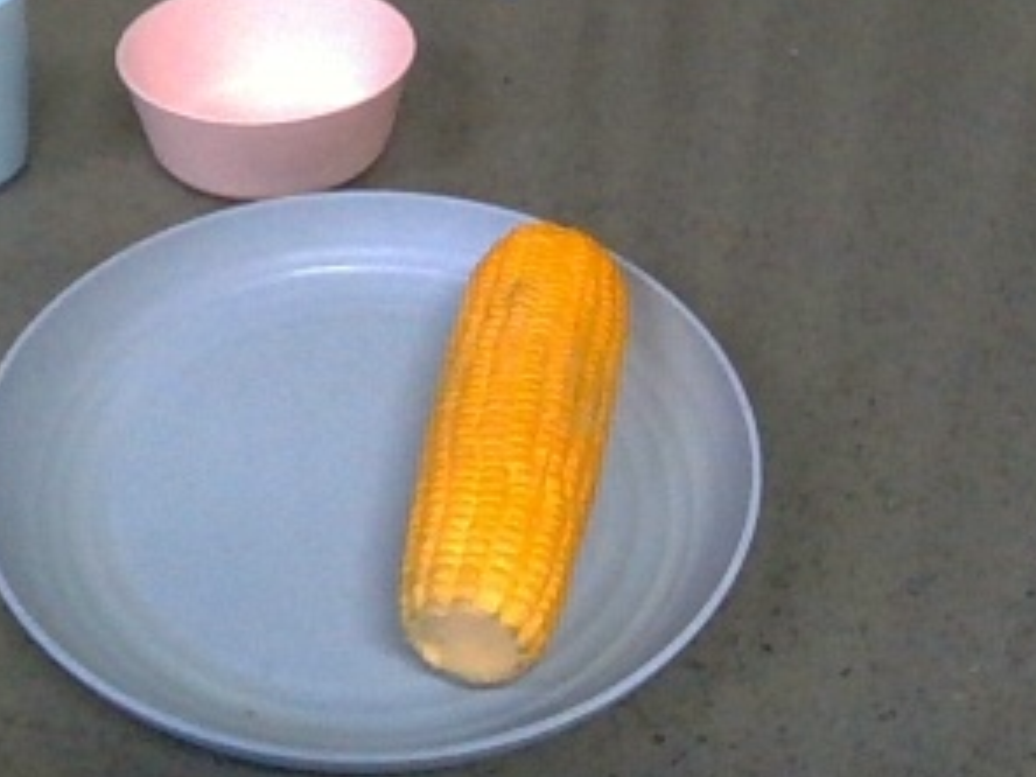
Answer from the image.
width of the ribbed yellow-orange corn at pixel x=516, y=446, in metres? A rough figure will do.
Around 0.05 m.
How far would I have to move to get from the ribbed yellow-orange corn at pixel x=516, y=446 to the plate at pixel x=176, y=533 in a straight line, in metres? A rough figure will do.
Around 0.10 m.
What depth does the camera see the plate at pixel x=176, y=533 at, in metres? A rough figure will do.
Around 0.40 m.
What's the distance from my viewpoint to the ribbed yellow-orange corn at pixel x=516, y=446, in metres? A rough figure will do.
Around 0.37 m.
